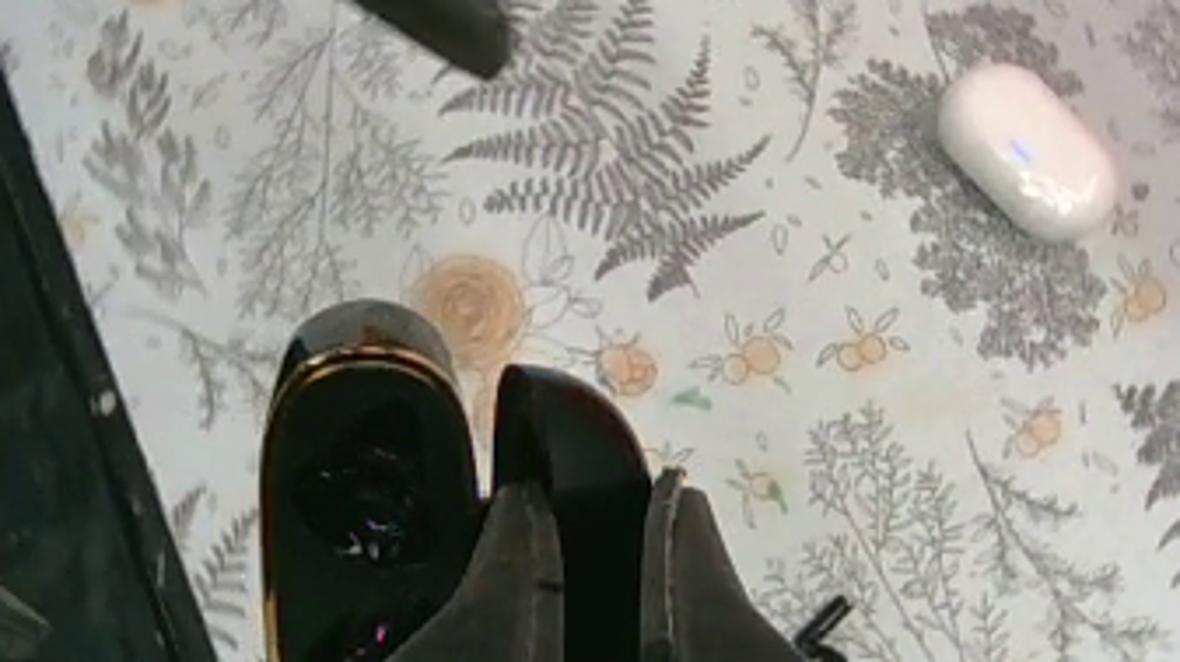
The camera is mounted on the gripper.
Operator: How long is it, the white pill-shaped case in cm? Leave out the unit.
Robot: 6.6
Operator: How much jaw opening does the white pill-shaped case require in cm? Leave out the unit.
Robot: 3.8
